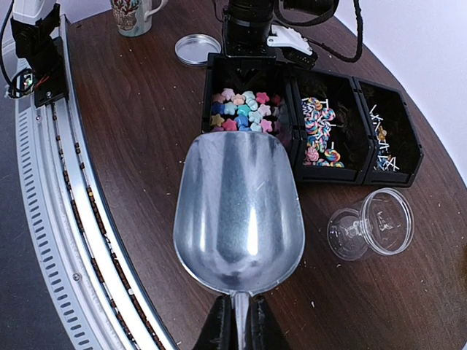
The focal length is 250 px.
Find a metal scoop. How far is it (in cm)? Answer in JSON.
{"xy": [238, 230], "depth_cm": 11.6}
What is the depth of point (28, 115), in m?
0.325
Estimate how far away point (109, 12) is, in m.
0.459
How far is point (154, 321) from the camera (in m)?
0.259
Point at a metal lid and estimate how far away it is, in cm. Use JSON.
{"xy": [193, 47], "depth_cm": 43.6}
